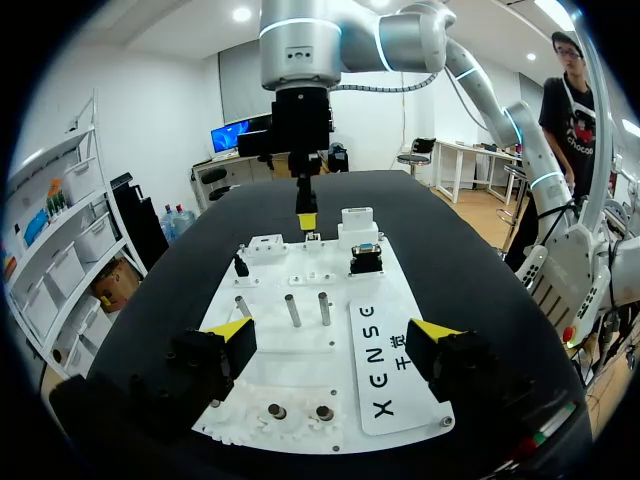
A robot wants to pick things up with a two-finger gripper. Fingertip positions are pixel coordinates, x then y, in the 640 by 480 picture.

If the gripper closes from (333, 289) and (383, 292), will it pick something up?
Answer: No

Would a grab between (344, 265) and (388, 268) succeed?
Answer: Yes

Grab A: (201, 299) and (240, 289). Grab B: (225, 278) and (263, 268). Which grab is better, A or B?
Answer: B

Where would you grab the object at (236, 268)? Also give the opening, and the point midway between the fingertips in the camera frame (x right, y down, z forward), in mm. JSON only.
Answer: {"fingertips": [[224, 276], [266, 272]], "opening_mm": 63, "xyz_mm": [-114, 41, 264]}

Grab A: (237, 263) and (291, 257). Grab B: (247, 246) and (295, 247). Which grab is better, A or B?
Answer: B

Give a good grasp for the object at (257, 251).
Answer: [[242, 252], [293, 246]]

